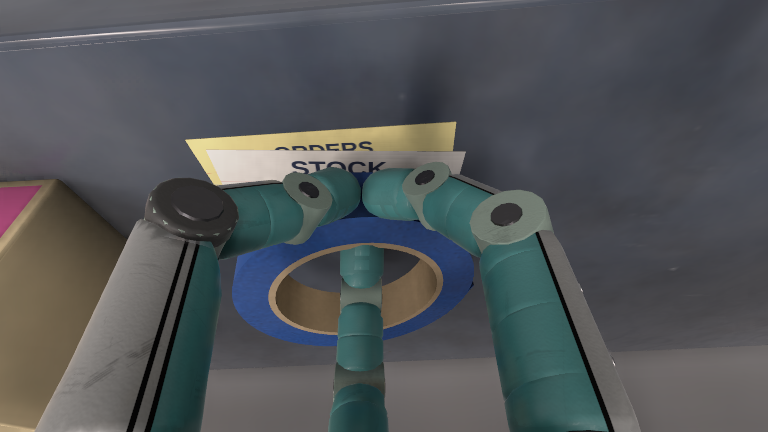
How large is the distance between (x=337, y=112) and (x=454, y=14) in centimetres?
6.1

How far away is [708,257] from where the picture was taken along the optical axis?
262 mm

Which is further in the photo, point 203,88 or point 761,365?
point 761,365

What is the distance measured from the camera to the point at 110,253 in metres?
0.212

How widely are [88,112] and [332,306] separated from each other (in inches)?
5.79

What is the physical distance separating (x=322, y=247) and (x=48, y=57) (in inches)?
4.97

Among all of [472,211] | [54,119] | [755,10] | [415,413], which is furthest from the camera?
[415,413]

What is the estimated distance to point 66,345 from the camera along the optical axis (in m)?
0.181

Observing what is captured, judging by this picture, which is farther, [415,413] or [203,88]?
[415,413]

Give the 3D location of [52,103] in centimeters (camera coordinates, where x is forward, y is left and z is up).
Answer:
(14.8, 14.0, 4.8)

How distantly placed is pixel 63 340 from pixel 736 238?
41.8 centimetres

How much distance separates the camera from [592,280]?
28.7 cm

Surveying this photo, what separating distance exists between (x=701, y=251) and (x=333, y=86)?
288 millimetres

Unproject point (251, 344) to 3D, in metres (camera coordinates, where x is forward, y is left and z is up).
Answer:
(0.391, 0.149, -0.144)

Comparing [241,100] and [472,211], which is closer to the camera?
[472,211]

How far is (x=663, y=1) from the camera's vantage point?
0.122m

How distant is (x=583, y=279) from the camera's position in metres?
0.286

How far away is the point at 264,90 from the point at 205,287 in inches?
4.15

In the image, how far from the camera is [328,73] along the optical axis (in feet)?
0.459

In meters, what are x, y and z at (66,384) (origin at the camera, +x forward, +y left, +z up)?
(0.047, 0.043, -0.023)

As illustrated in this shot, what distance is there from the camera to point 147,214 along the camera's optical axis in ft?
0.232

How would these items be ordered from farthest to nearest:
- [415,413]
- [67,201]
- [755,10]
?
[415,413] > [67,201] > [755,10]

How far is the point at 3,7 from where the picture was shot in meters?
0.145
